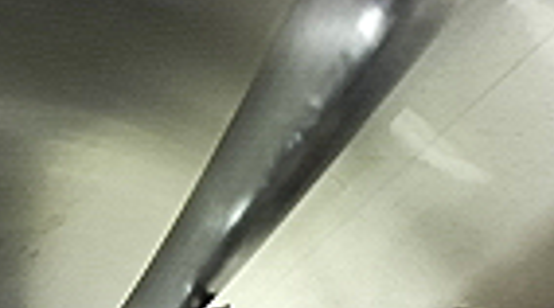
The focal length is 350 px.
Query: What is the range offset of point (x=40, y=138) behind point (x=290, y=44)?
Result: Roughly 36 millimetres.
Query: If you measured from the camera, would point (x=72, y=103) or point (x=435, y=25) be closer?
Result: Point (x=435, y=25) is nearer the lens.
Query: how far away is point (x=290, y=44) from point (x=33, y=157)
Result: Somewhere around 135 millimetres.
Query: What's the range from the camera to point (x=5, y=154)?
Result: Roughly 162 millimetres.
Query: How long would a straight line from point (x=435, y=25) to point (x=17, y=169) be?
Result: Just about 188 millimetres.
Query: Say how far point (x=72, y=103) is from point (x=5, y=154).
Result: roughly 40 millimetres
